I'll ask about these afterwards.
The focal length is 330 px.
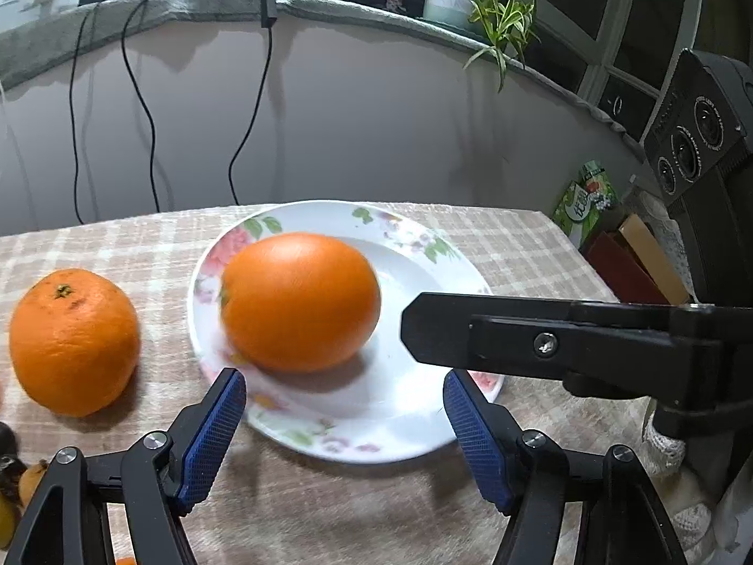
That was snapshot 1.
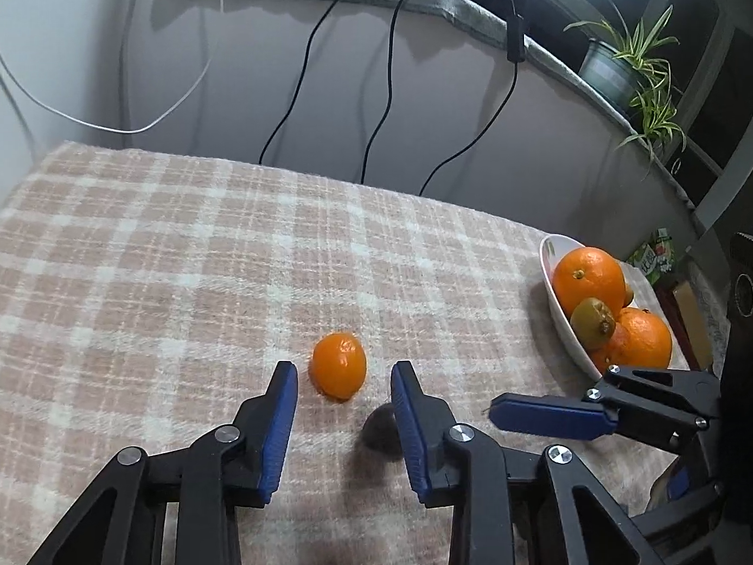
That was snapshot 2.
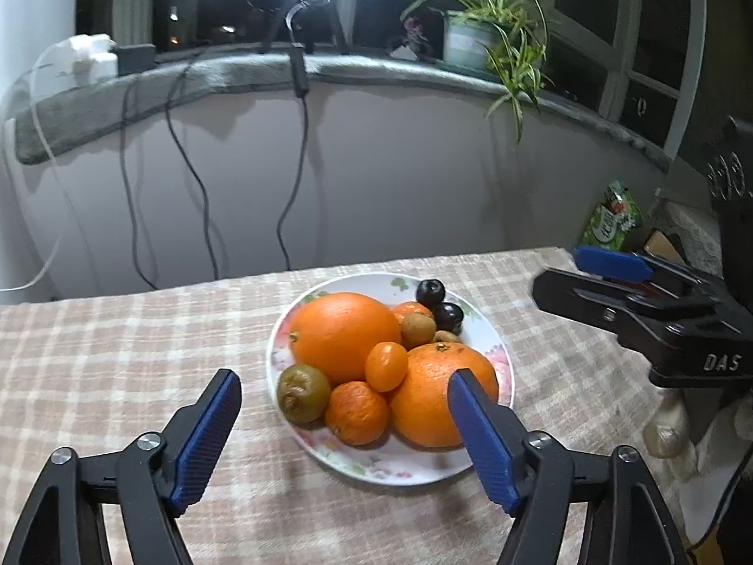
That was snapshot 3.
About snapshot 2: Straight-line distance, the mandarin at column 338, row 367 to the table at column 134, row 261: 121 mm.
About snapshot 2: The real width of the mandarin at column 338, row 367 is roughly 26 mm.
